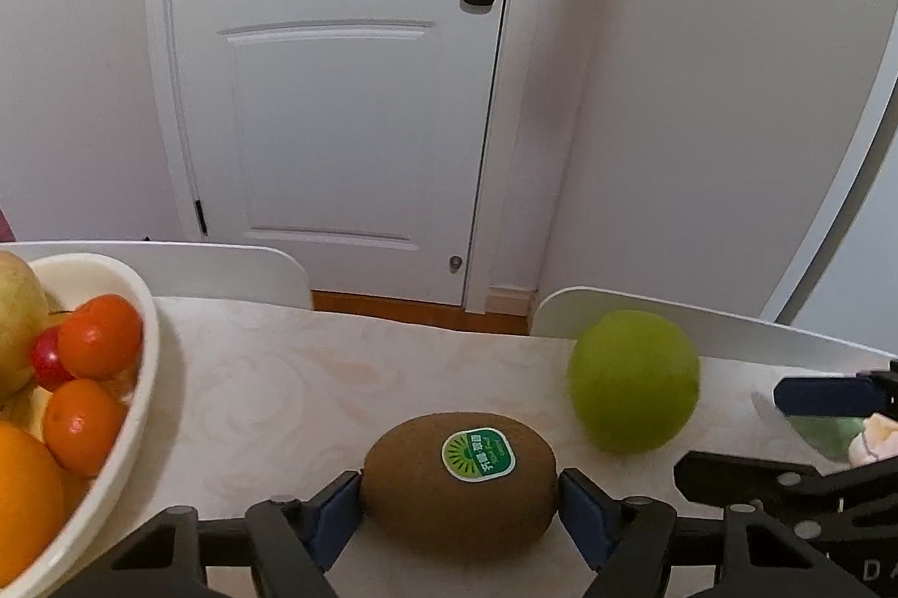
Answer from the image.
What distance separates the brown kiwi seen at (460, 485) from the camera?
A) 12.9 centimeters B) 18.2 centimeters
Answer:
A
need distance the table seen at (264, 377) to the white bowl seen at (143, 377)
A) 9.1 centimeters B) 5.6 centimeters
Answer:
B
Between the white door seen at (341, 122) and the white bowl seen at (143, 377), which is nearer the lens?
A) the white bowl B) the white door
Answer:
A
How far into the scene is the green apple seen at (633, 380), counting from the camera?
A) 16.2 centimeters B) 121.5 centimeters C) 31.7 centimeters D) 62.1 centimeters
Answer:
A
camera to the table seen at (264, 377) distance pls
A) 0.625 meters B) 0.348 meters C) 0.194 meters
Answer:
C
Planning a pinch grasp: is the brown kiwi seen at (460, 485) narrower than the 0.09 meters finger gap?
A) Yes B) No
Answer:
A
